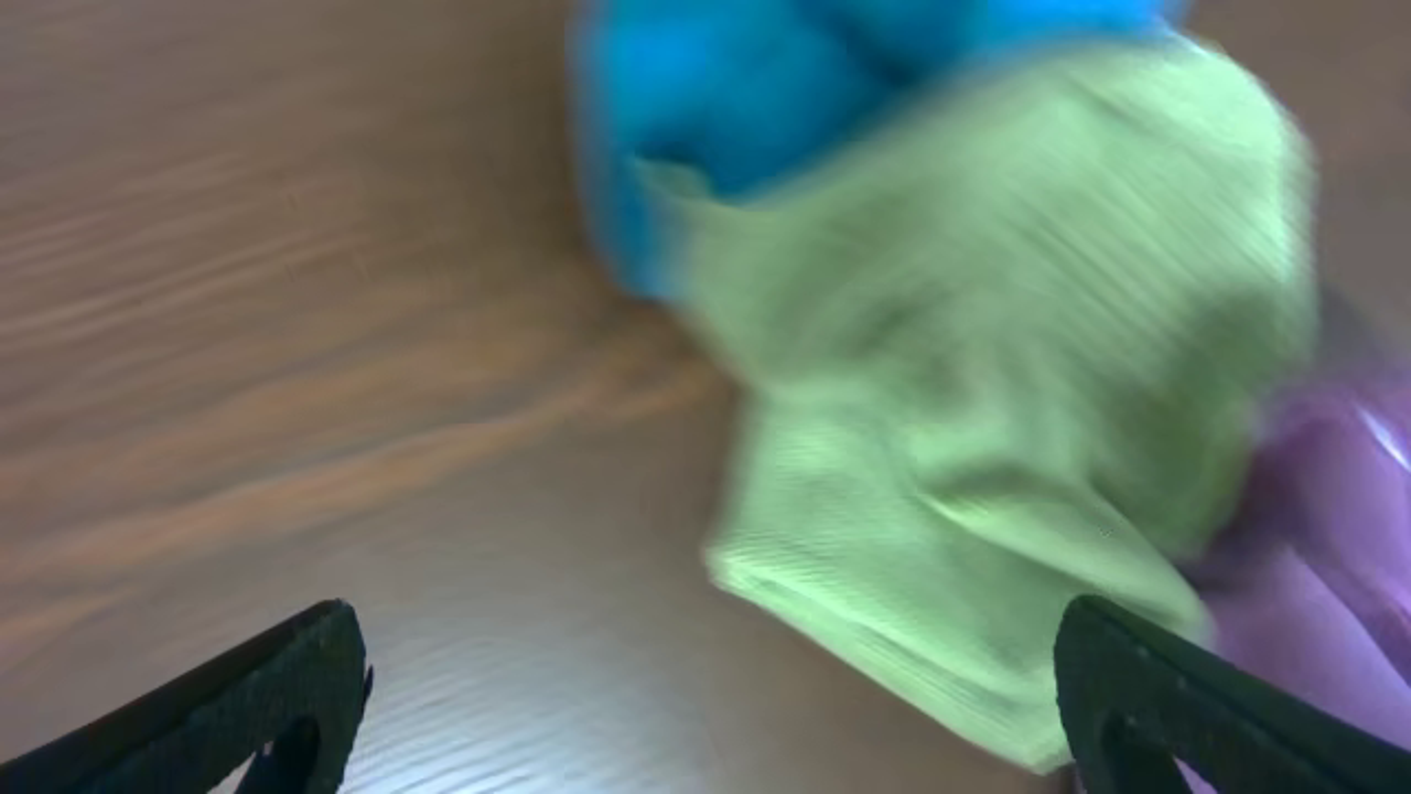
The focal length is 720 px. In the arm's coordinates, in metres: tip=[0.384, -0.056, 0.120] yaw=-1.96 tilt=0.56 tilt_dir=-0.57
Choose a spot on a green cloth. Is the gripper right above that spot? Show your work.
Green cloth: at (1002, 309)
Where the gripper would land: (654, 557)
Error right in the image: about 0.101 m
Error up in the image: about 0.074 m
Image right, in the arm's axes = (cos(yaw), sin(yaw)) = (cos(-1.96), sin(-1.96)) = (-0.379, -0.925)
Image up, in the arm's axes = (-sin(yaw), cos(yaw)) = (0.925, -0.379)
Move = error right * image right + error up * image up = 0.101 * (-0.379, -0.925) + 0.074 * (0.925, -0.379) = (0.030, -0.121) m
Target = tip + move = (0.384, -0.056) + (0.030, -0.121) = (0.414, -0.177) m
Distance to move = sqrt(0.030^2 + (-0.121)^2) = 0.125 m
Lined up (within 0.02 m)? 0.125 >= 0.02, so no
